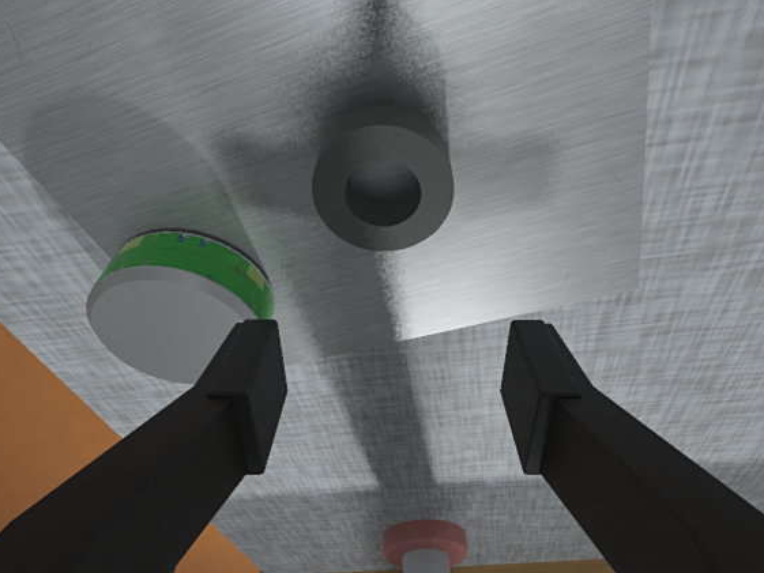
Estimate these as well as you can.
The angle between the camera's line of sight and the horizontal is 48 degrees.
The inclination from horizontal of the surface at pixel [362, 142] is 0 degrees.
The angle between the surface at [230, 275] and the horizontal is 90 degrees.
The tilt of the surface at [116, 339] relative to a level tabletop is 0 degrees.
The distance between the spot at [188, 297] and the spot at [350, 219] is 83 mm.
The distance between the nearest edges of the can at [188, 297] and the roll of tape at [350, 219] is 54 mm.
